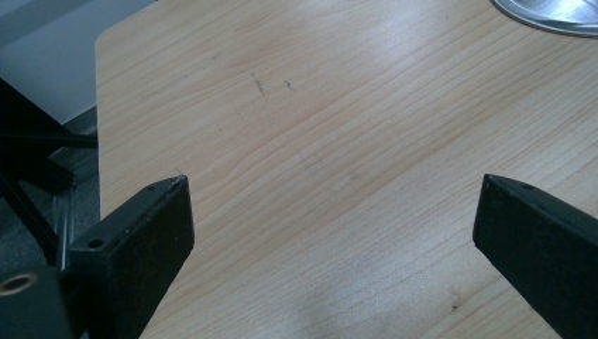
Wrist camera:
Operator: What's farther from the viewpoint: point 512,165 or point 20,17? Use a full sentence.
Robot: Depth comparison of point 512,165 and point 20,17: the farther is point 20,17.
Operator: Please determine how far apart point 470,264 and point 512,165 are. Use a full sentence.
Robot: In the real scene, point 470,264 and point 512,165 are separated by 0.059 m, point to point.
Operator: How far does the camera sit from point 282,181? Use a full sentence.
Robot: The estimated depth of point 282,181 from the camera is 0.195 m.
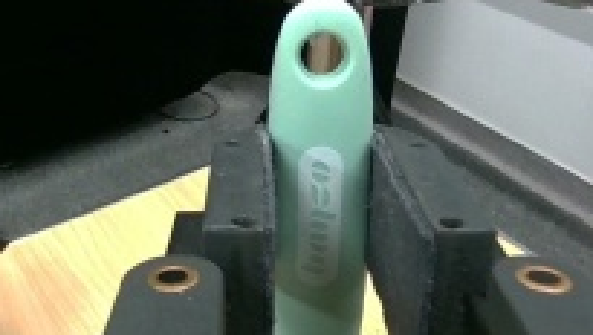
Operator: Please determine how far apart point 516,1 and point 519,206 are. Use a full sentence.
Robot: In the real scene, point 516,1 and point 519,206 are separated by 0.519 m, point to point.
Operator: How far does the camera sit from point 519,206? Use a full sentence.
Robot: The estimated depth of point 519,206 from the camera is 1.642 m.
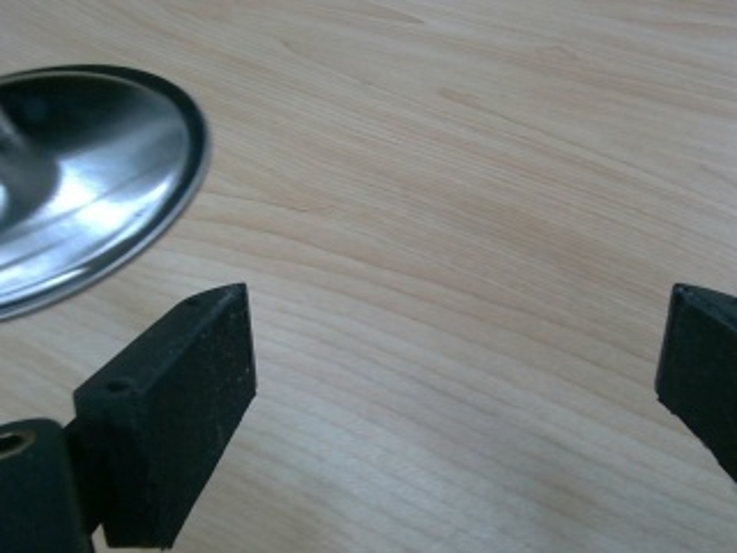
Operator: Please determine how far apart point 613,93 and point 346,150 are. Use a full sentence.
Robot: In the real scene, point 613,93 and point 346,150 are separated by 0.128 m, point to point.
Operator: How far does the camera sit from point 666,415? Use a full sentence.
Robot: The estimated depth of point 666,415 from the camera is 0.137 m.
